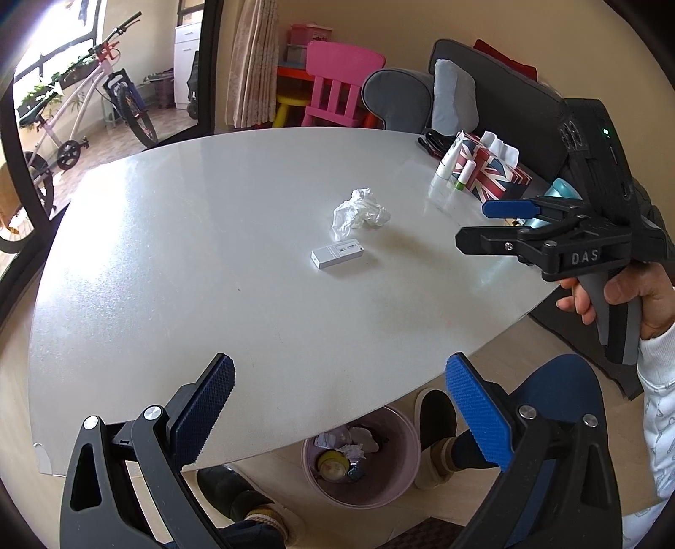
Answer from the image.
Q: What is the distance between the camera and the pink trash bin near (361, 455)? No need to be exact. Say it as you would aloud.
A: Fifty-two centimetres.
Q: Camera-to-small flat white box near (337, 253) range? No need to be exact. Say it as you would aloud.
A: Twenty-eight centimetres.
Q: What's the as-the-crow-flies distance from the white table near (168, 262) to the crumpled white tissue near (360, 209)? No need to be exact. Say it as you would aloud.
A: Twenty-three centimetres.
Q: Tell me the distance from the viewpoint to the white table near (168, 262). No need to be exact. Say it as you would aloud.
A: Twenty-four centimetres.
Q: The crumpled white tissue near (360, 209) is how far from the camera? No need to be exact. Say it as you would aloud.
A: Thirty centimetres.
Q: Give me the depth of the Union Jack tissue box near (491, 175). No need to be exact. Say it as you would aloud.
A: Forty-two centimetres.
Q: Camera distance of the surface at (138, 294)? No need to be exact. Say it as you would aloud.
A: Twenty-one centimetres.
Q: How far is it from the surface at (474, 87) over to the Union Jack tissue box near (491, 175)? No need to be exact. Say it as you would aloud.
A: Seventy-five centimetres.
